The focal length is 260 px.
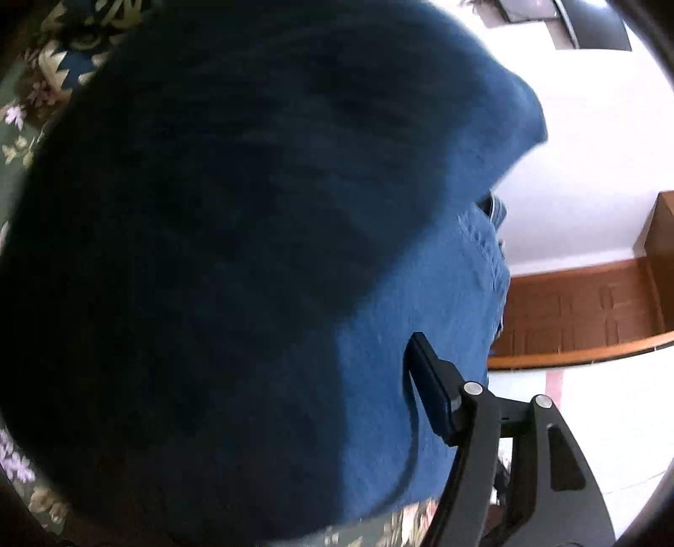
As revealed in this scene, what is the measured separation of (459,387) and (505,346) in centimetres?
195.4

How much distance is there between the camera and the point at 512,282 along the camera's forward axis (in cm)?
178.9

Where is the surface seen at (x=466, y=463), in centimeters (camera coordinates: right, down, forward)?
(3.1, 4.6, 4.4)

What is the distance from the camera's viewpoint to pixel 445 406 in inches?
2.70

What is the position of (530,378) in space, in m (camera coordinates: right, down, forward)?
(0.929, 0.509, 0.906)

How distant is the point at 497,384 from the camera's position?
1003mm

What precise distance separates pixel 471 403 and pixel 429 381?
0.062 ft

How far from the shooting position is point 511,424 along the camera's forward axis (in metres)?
0.057

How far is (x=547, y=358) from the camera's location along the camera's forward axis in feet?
2.820

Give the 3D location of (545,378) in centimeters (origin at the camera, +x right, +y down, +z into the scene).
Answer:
(98.6, 50.4, 84.8)

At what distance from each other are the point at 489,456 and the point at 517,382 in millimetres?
1315

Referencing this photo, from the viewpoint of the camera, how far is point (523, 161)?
107.1 centimetres

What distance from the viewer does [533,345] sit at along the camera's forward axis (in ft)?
4.541

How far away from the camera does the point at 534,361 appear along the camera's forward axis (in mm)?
896

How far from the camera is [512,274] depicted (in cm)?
183.5
